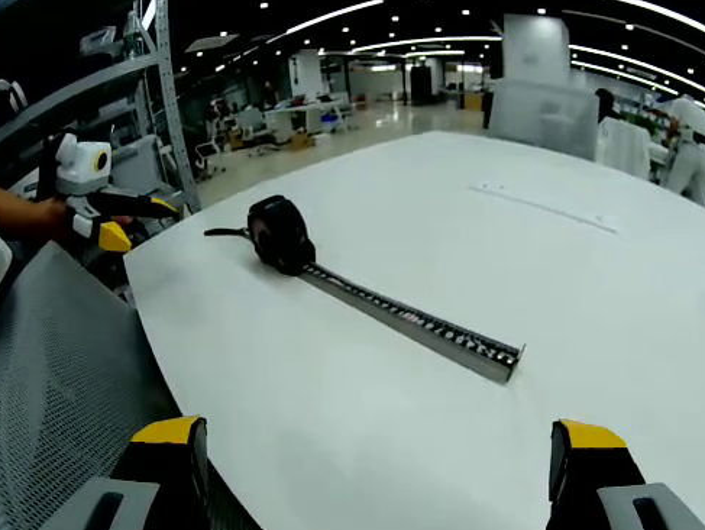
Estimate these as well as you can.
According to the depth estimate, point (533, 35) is 281.5 cm from the camera.
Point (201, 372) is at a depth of 24.1 cm.
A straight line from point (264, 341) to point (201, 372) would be 6.7 cm long.
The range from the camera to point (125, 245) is 26.5 cm.
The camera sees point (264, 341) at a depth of 26.3 cm.
